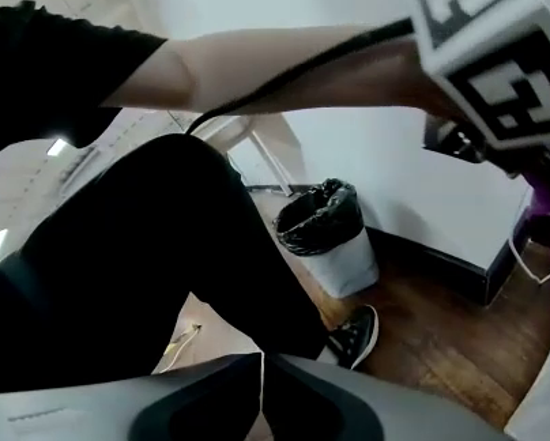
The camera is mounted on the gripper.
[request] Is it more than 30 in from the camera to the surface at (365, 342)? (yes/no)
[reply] No
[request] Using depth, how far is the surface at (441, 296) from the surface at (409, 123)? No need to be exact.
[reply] 15 in
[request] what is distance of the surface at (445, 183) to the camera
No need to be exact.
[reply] 12 in
